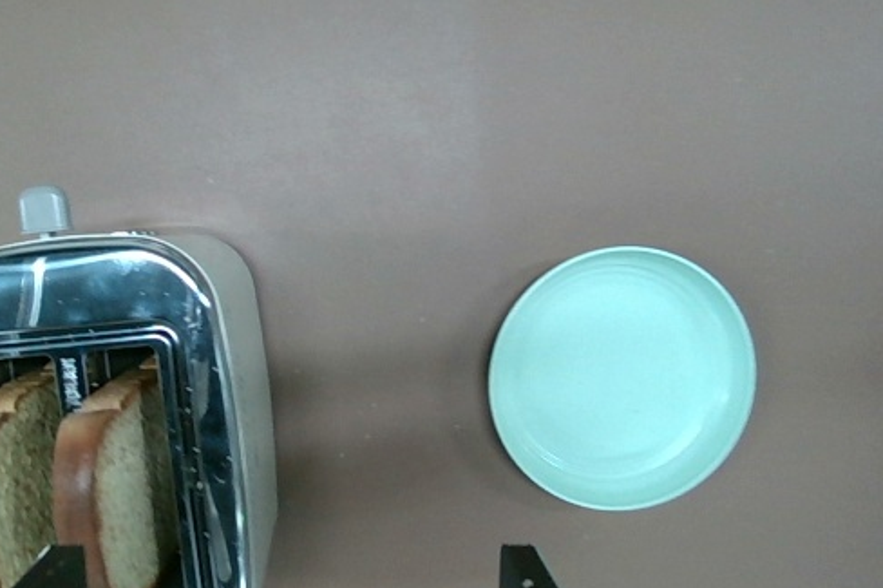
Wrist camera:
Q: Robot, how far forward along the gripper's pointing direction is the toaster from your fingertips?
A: about 18.5 cm
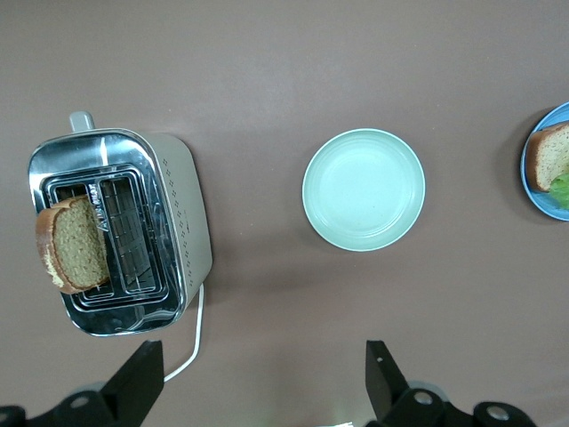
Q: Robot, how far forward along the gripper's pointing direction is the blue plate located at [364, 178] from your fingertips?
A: about 41.4 cm
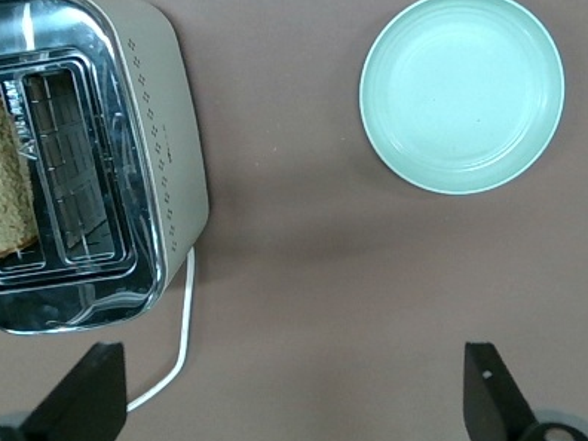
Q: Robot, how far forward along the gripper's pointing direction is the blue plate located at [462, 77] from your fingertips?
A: about 41.5 cm
